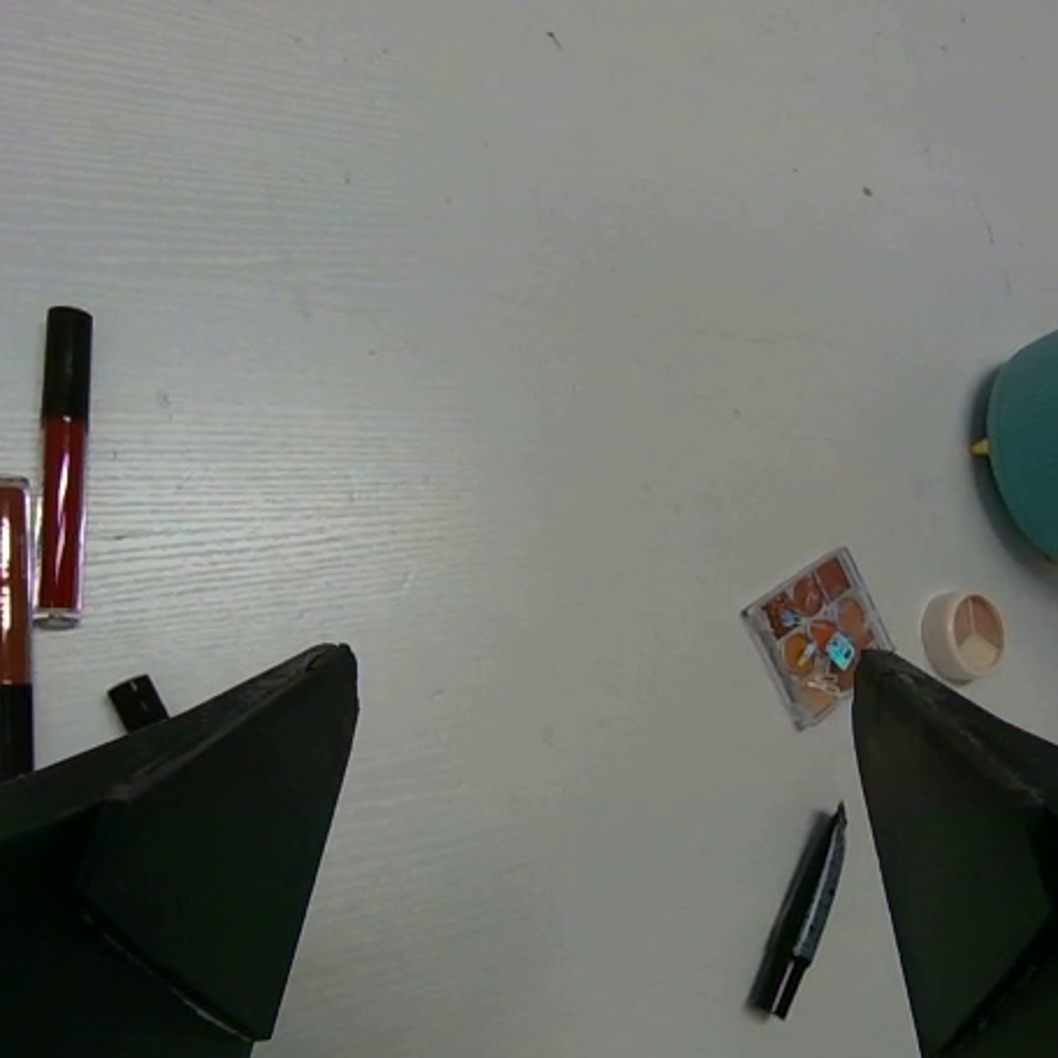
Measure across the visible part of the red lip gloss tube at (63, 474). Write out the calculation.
Real size: about 10.6 cm
Edges: (58, 628), (69, 308)
Size in pixels = sqrt((69 - 58)^2 + (628 - 308)^2) = 320 px
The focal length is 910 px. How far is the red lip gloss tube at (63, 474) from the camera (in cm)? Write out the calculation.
Distance from the camera = focal length * real size / size in pixels = 910 * 10.6 / 320 = 30.1 cm
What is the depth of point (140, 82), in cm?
33.3
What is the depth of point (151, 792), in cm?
8.8
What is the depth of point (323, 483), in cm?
34.3
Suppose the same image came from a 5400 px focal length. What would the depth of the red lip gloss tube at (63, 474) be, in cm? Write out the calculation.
Distance from the camera = focal length * real size / size in pixels = 5400 * 10.6 / 320 = 178.9 cm
